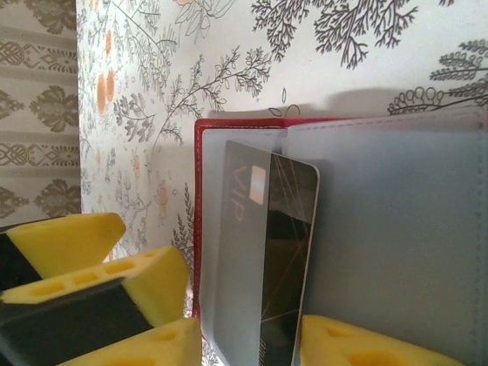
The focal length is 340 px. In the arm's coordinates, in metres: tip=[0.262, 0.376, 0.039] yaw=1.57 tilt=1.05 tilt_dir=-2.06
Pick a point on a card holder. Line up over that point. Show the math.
Card holder: pixel (403, 238)
Where the gripper would land: (287, 322)
Offset right in the picture ≈ 0.033 m
Offset up in the picture ≈ 0.028 m
Picture right, in the arm's axes = (cos(yaw), sin(yaw)) = (cos(1.57), sin(1.57)) = (0.001, 1.000)
Picture up, in the arm's axes = (-sin(yaw), cos(yaw)) = (-1.000, 0.001)
Move = offset right · picture right + offset up · picture up = 0.033 · (0.001, 1.000) + 0.028 · (-1.000, 0.001) = (-0.028, 0.033) m
New position = tip + move = (0.262, 0.376) + (-0.028, 0.033) = (0.234, 0.409) m
Distance to move = √((-0.028)² + 0.033²) = 0.043 m
Lined up before the move (within 0.02 m)? 0.043 ≥ 0.02, so no
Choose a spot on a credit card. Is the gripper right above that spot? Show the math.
Credit card: pixel (288, 273)
Where the gripper would land: (287, 322)
Offset right in the picture ≈ 0.001 m
Offset up in the picture ≈ 0.015 m
Picture right, in the arm's axes = (cos(yaw), sin(yaw)) = (cos(1.57), sin(1.57)) = (0.001, 1.000)
Picture up, in the arm's axes = (-sin(yaw), cos(yaw)) = (-1.000, 0.001)
Move = offset right · picture right + offset up · picture up = 0.001 · (0.001, 1.000) + 0.015 · (-1.000, 0.001) = (-0.015, 0.001) m
New position = tip + move = (0.262, 0.376) + (-0.015, 0.001) = (0.247, 0.377) m
Distance to move = √((-0.015)² + 0.001²) = 0.015 m
Lined up (within 0.02 m)? 0.015 < 0.02, so yes
